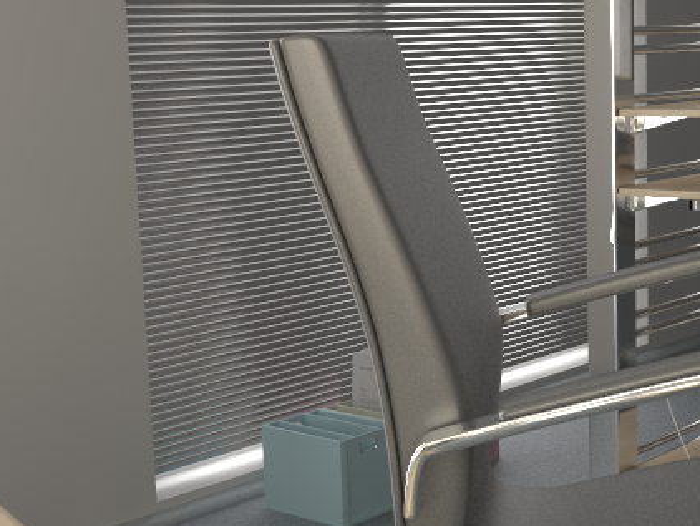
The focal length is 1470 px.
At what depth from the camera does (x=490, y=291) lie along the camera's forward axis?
5.62ft

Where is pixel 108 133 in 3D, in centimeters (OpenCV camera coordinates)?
(-50, -27, 309)

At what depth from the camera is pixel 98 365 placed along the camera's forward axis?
311 centimetres

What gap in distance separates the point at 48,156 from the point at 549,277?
1858 millimetres

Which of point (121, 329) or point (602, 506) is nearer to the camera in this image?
point (602, 506)

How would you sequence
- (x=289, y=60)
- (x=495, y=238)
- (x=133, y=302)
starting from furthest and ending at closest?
(x=495, y=238), (x=133, y=302), (x=289, y=60)

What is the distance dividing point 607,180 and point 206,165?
948 millimetres

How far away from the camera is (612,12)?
2.89 metres

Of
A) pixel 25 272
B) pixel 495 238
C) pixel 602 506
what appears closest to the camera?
pixel 602 506

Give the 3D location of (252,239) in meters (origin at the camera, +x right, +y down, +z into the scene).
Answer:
(-0.23, -0.05, 3.50)

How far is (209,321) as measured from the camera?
3.41 metres

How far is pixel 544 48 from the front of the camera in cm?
427

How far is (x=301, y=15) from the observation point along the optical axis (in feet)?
11.7

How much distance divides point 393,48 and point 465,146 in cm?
240

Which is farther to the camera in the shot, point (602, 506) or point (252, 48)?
point (252, 48)

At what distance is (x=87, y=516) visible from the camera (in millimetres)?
3118

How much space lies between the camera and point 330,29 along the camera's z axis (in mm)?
3628

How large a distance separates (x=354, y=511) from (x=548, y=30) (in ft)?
5.65

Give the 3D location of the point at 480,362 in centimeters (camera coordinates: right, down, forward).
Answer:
(13, 10, 146)

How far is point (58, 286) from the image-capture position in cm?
302

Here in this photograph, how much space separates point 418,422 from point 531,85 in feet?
9.99

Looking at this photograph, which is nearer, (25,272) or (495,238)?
(25,272)

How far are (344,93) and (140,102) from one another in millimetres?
2012
